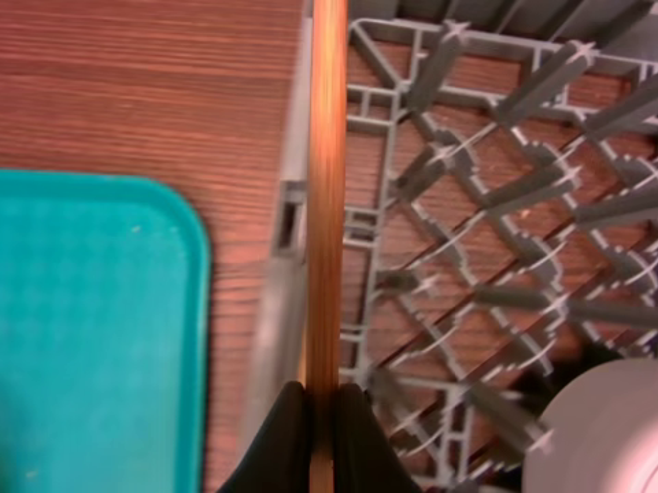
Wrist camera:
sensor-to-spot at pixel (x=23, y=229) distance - 10.2 inches.
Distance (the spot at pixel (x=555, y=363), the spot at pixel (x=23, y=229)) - 12.5 inches.
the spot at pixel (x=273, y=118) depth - 10.8 inches.
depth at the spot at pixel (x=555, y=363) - 9.9 inches.
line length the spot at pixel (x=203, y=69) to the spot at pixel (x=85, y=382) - 7.9 inches.
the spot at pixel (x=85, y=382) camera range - 10.0 inches.
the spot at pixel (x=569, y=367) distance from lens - 9.9 inches.
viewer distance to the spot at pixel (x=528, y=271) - 9.9 inches.
